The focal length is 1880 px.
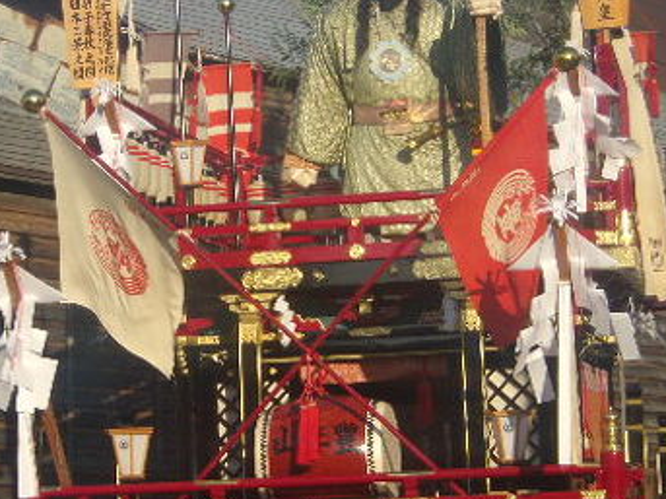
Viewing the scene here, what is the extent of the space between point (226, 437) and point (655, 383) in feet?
38.3

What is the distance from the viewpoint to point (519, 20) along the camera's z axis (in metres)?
22.4

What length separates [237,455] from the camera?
13.2 metres

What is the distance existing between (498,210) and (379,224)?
4.93ft

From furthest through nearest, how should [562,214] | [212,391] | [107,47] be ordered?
1. [107,47]
2. [212,391]
3. [562,214]

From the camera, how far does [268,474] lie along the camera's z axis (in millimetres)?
12586

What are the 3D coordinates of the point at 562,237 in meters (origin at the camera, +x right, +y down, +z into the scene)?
(1.39, -0.07, 11.37)

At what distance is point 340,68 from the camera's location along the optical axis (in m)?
15.0

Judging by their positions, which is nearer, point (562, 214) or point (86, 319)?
point (562, 214)

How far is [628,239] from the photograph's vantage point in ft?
42.3

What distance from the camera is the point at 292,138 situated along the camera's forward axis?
1506 centimetres

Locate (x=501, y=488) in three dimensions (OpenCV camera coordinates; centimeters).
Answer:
(115, 163, 1281)

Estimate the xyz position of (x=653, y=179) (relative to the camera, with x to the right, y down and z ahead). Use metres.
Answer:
(2.23, -0.49, 13.03)

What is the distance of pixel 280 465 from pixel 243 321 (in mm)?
1107

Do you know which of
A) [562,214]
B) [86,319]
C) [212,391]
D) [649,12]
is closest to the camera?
[562,214]

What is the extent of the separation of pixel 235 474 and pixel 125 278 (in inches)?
70.3

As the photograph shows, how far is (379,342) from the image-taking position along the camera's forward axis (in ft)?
42.1

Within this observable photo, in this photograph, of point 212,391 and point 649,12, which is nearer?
point 212,391

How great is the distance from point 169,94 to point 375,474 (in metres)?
8.80

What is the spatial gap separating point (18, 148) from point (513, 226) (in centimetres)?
932

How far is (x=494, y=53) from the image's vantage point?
1408 centimetres

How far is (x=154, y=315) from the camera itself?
12.6m

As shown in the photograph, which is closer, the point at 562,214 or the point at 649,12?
the point at 562,214
